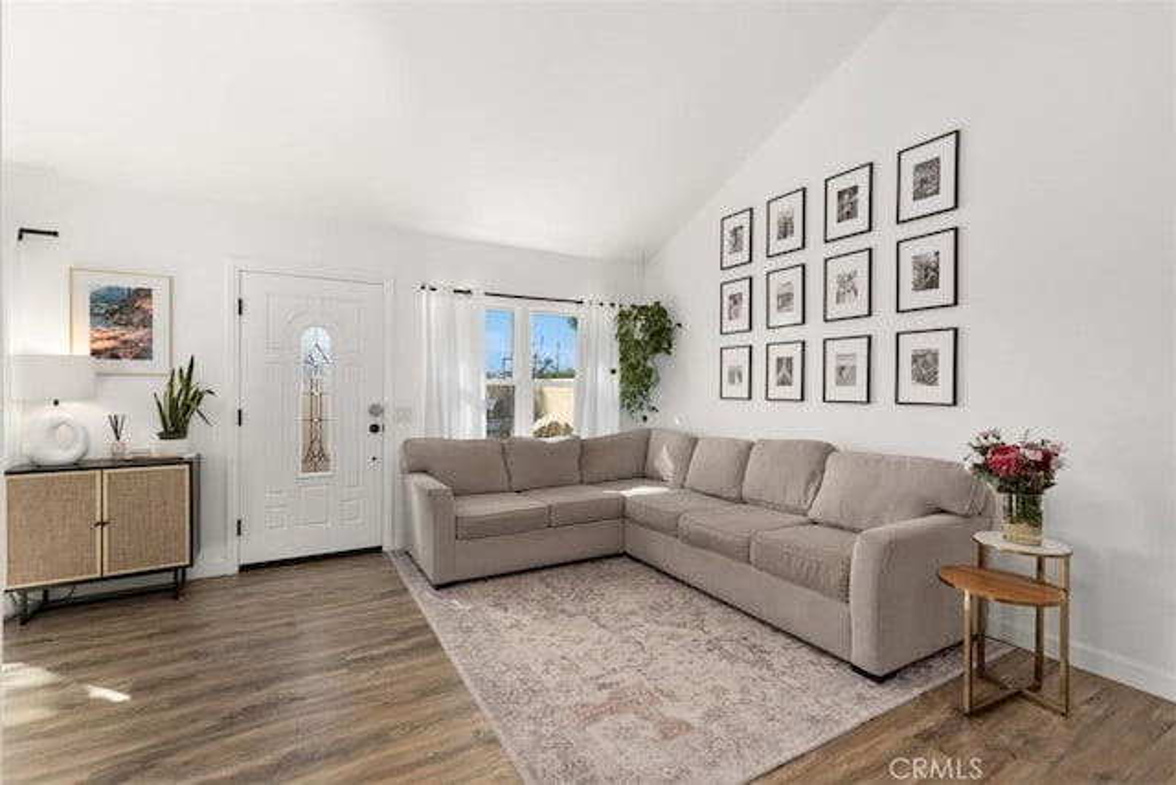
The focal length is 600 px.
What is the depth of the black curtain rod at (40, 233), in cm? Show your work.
Edge pixels: (16, 234), (60, 234)
True span ≈ 25.4 cm
Apparent span = 60 − 16 = 44 px
Distance from the camera = focal length × true span / apparent span = 600 × 25.4 / 44 = 346.4 cm
